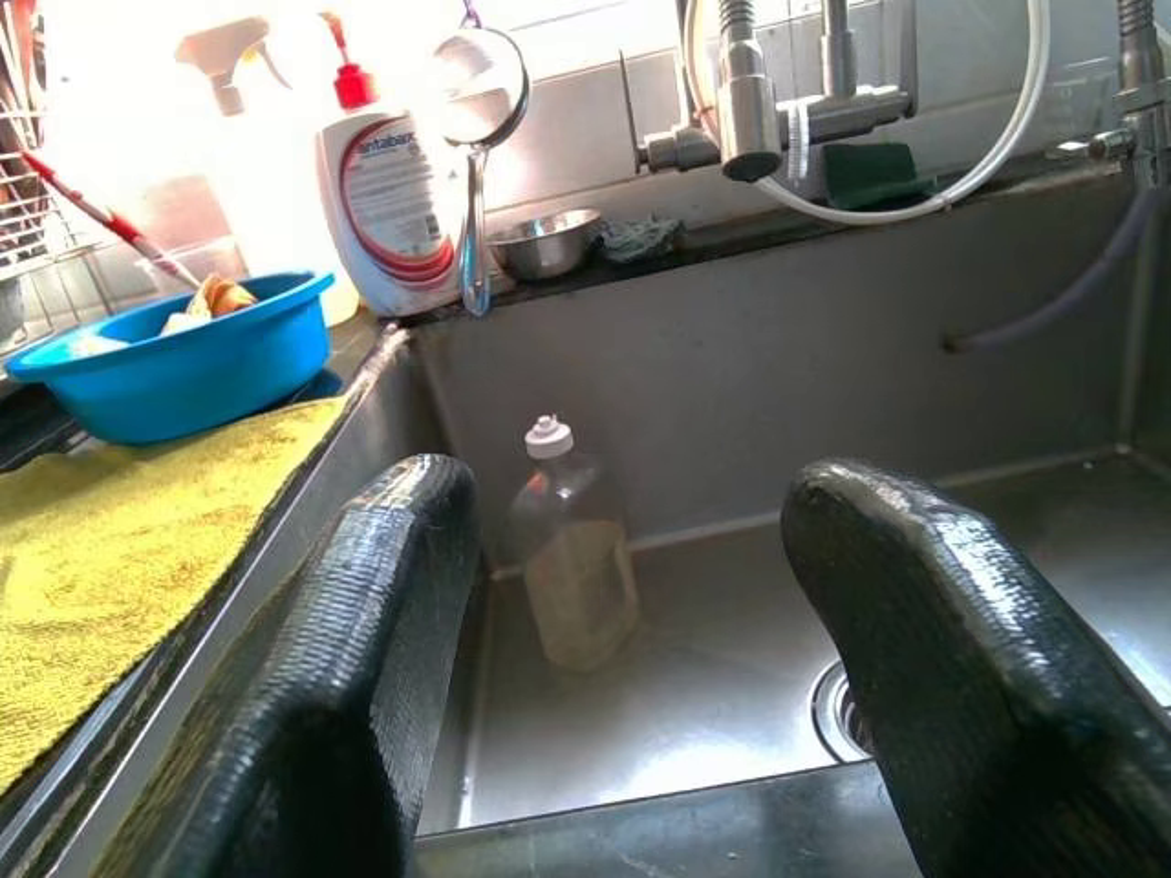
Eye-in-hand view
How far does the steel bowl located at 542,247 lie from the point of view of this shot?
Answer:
19.6 inches
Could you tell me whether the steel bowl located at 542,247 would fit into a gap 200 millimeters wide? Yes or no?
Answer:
Yes
